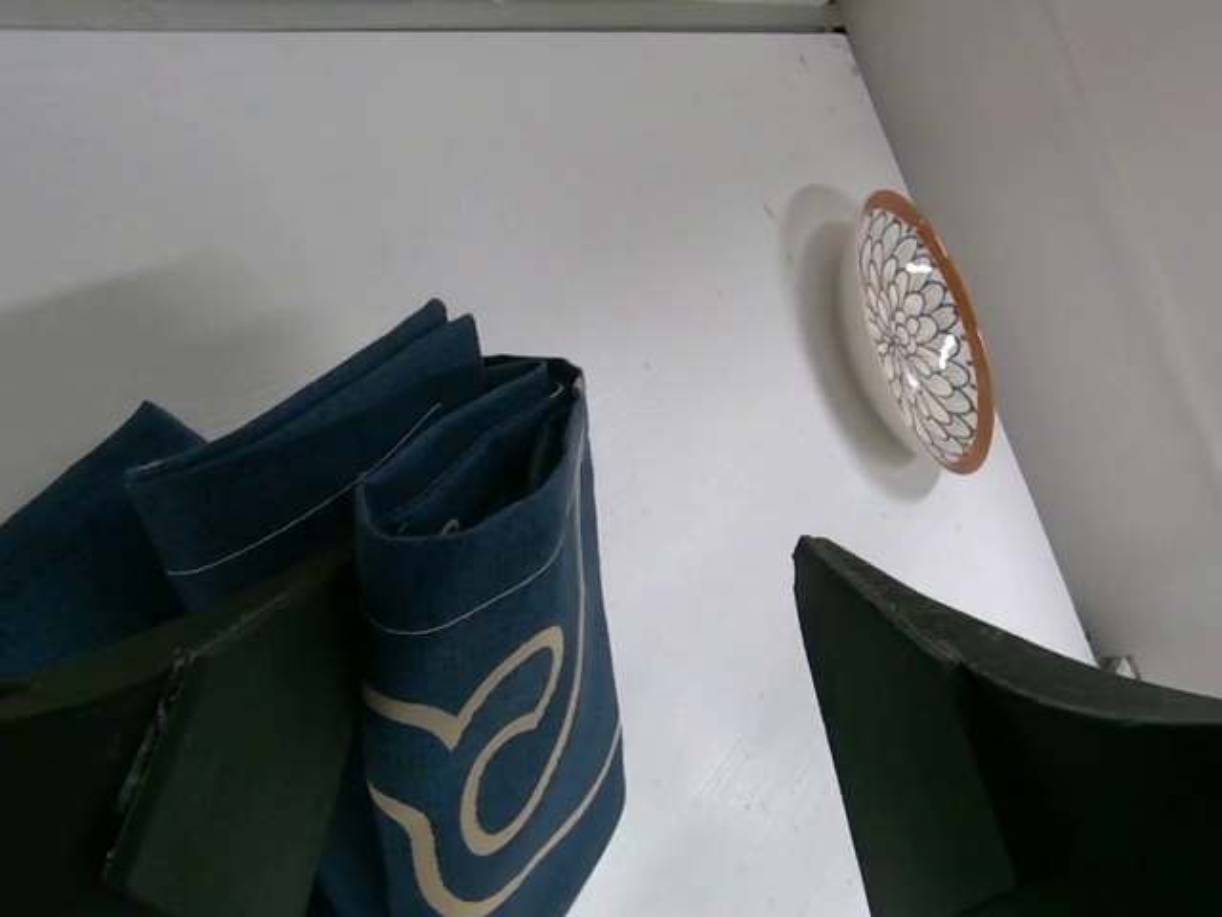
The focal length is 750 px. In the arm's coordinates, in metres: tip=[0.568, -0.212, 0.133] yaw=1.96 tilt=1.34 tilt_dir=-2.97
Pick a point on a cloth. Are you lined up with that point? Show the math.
Cloth: at (440, 457)
Where the gripper would land if lowered vertically: (572, 555)
Gap right in the picture ≈ -0.026 m
Gap up in the picture ≈ 0.017 m
Picture right, in the arm's axes = (cos(yaw), sin(yaw)) = (cos(1.96), sin(1.96)) = (-0.379, 0.925)
Picture up, in the arm's axes = (-sin(yaw), cos(yaw)) = (-0.925, -0.379)
Move = gap right × picture right + gap up × picture up = -0.026 × (-0.379, 0.925) + 0.017 × (-0.925, -0.379) = (-0.006, -0.030) m
New position = tip + move = (0.568, -0.212) + (-0.006, -0.030) = (0.562, -0.242) m
Length of the move = √((-0.006)² + (-0.030)²) = 0.031 m
Lined up (within 0.02 m)? 0.031 ≥ 0.02, so no
